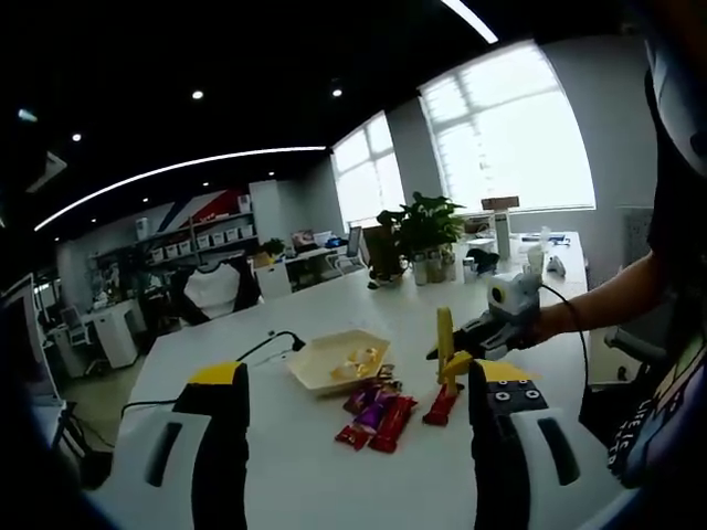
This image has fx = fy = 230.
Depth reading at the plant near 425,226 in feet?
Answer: about 2.9 ft
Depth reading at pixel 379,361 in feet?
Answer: about 1.3 ft
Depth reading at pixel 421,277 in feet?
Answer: about 2.9 ft
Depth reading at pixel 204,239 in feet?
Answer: about 12.7 ft
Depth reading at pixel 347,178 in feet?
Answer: about 12.8 ft
